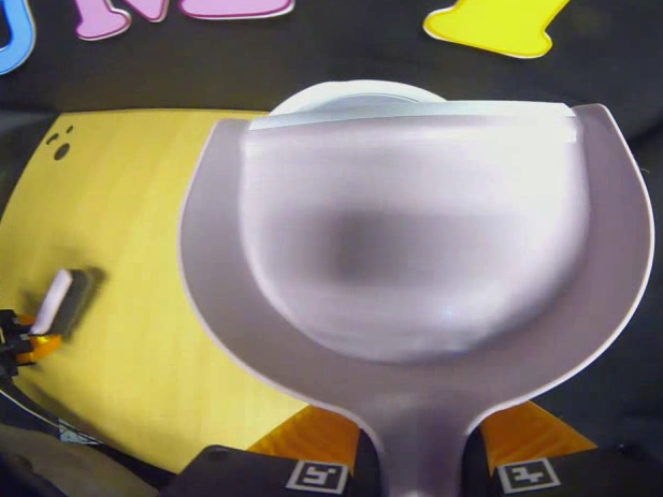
distance camera to pixel x=256, y=326 (centimeters) ... 15.0
pixel x=491, y=413–pixel x=256, y=326 distance (centimeters) ... 10.5
greater camera distance (pixel x=421, y=463, pixel x=549, y=351) ... pixel x=549, y=351
